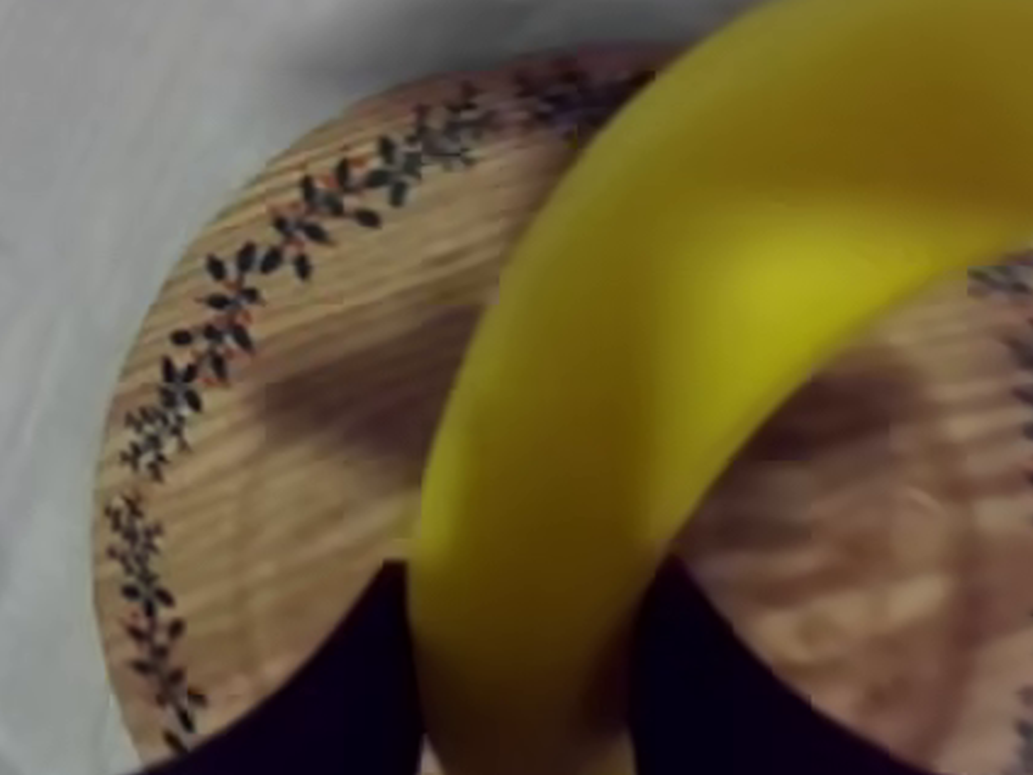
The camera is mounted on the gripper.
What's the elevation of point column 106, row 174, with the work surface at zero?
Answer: 0.0 cm.
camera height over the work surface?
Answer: 25.0 cm.
